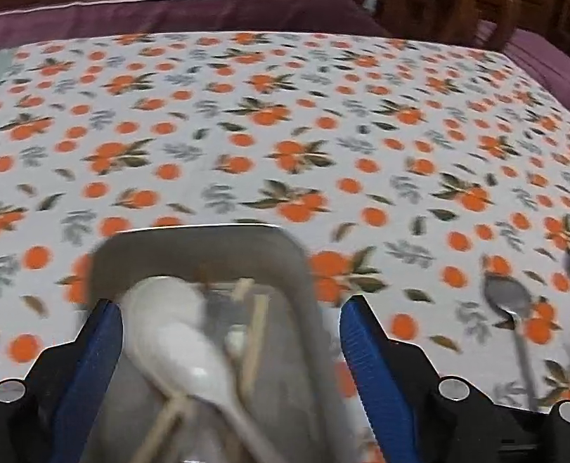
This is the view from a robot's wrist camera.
The point at [367, 129] sits 44.1 cm from the camera.
The front-to-back separation from the point at [30, 81] back to the point at [429, 99] is 7.4 cm.
Subtracting the depth of the point at [68, 396] from that of the point at [497, 5] gives 67.8 cm.
The point at [365, 362] is at a depth of 10.3 cm.
